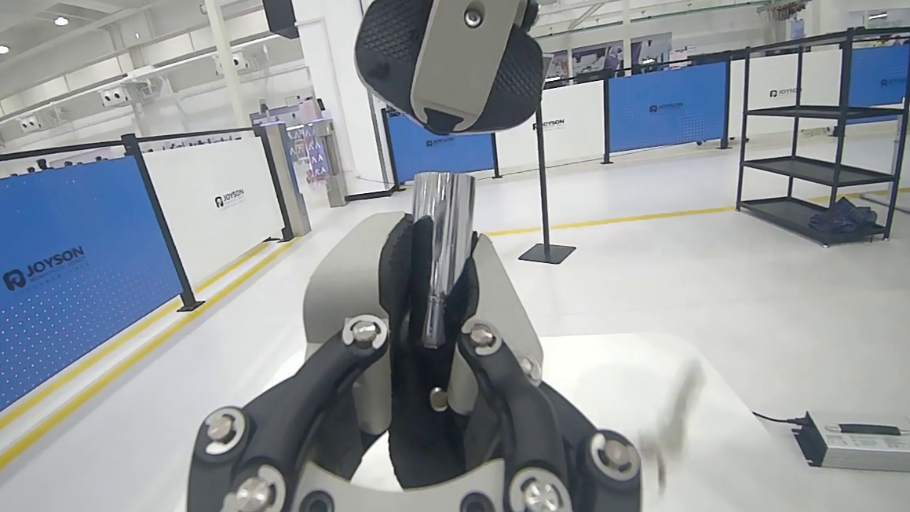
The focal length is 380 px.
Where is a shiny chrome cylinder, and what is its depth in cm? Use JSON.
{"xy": [444, 197], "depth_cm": 10.6}
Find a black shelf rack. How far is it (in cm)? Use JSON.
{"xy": [790, 212], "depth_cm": 223.7}
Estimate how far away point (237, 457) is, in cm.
6.8
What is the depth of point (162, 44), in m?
5.43
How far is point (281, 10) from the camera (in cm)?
467.5
